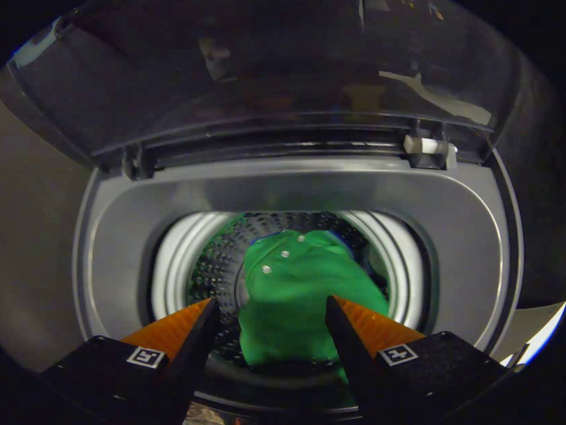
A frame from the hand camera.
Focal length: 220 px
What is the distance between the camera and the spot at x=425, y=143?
~101 millimeters
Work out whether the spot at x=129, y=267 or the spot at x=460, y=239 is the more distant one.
the spot at x=129, y=267
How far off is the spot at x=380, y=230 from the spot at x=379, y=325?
~82 millimeters
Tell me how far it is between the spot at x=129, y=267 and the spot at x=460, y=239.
~280 millimeters
